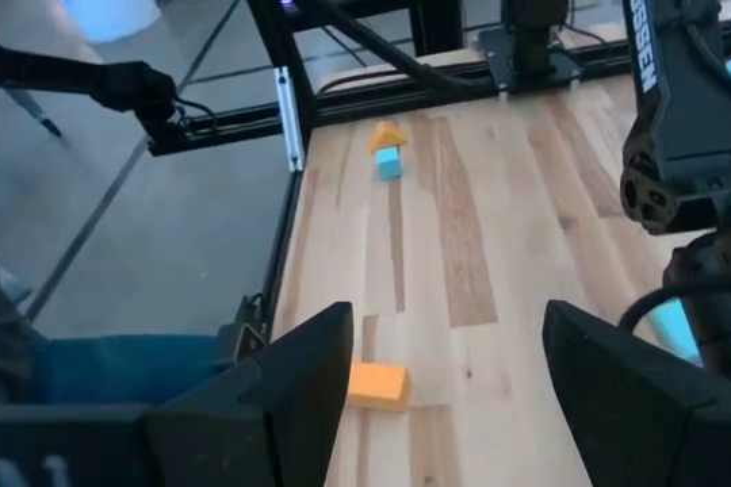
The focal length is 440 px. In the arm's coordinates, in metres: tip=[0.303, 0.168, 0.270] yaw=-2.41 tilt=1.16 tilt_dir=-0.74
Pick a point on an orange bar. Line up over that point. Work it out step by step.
Orange bar: pixel (378, 380)
Going straight down, the gripper lands: below the image
Error right in the image ≈ -0.092 m
Error up in the image ≈ 0.120 m
Image right, in the arm's axes = (cos(yaw), sin(yaw)) = (cos(-2.41), sin(-2.41)) = (-0.744, -0.668)
Image up, in the arm's axes = (-sin(yaw), cos(yaw)) = (0.668, -0.744)
Move = error right × image right + error up × image up = -0.092 × (-0.744, -0.668) + 0.120 × (0.668, -0.744) = (0.149, -0.028) m
Target = tip + move = (0.303, 0.168) + (0.149, -0.028) = (0.452, 0.140) m
Distance to move = √(0.149² + (-0.028)²) = 0.152 m
Lined up before the move (within 0.02 m)? 0.152 ≥ 0.02, so no
